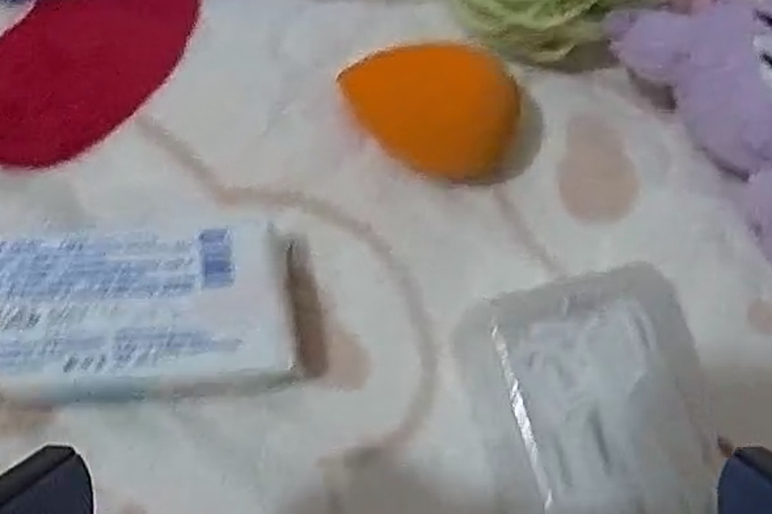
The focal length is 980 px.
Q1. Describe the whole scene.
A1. A pale cloth with brownish patterns holds an orange teardrop-shaped sponge, a white box with blue print and a shiny translucent package. A flat red item is at the upper left, with something light green and a fuzzy purple item toward the upper right. Dark gripper tips show at the two bottom corners.

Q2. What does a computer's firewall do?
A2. It monitors network traffic and blocks connections that aren't allowed.

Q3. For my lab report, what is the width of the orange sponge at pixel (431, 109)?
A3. The real width of the orange sponge at pixel (431, 109) is roughly 52mm.

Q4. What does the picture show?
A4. Several small items, including an orange teardrop-shaped sponge, a white box and a clear-and-white package, lie on a pale patterned cloth.

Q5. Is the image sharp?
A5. No, it's rather blurry.

